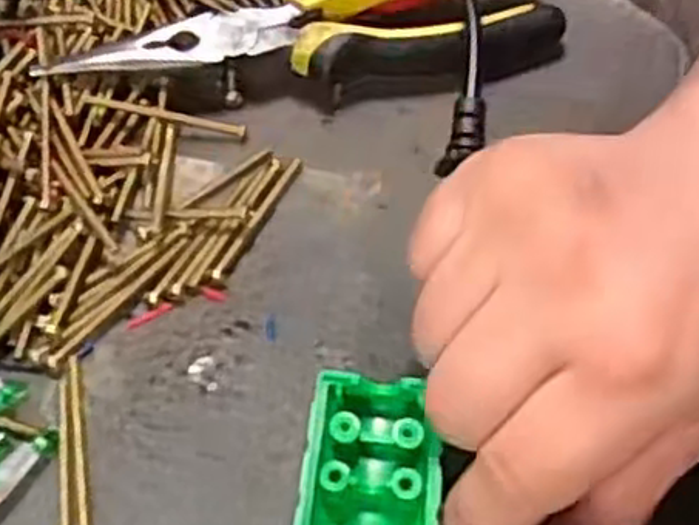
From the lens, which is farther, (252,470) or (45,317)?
(45,317)

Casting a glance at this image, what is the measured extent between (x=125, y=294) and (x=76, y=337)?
0.065ft

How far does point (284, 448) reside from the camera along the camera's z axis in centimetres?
28.4

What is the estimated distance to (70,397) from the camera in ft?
0.966

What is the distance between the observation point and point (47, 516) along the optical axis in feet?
0.918

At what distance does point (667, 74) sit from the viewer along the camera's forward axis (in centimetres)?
38.4

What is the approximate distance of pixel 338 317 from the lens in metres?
0.310

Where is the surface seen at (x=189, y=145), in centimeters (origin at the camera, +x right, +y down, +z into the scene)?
(-5.7, -4.1, 35.4)

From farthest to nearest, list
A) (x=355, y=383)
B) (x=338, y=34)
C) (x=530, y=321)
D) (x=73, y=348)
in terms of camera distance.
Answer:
(x=338, y=34), (x=73, y=348), (x=355, y=383), (x=530, y=321)

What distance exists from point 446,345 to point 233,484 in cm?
7.6

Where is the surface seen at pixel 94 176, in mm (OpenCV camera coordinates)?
(-85, -29, 333)

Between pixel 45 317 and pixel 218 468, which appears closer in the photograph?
pixel 218 468

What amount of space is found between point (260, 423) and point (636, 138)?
0.129m

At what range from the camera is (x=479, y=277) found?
24.1cm

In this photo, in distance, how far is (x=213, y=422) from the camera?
0.291m

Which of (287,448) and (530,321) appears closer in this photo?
(530,321)

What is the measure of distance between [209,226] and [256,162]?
0.034 metres

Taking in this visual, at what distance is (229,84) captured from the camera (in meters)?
0.369

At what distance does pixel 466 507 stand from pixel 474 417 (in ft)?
0.071

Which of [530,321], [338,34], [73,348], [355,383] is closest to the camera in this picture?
[530,321]

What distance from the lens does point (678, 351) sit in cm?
22.0

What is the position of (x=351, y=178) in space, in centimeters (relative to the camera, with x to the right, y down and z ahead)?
(0.0, -2.9, 34.6)
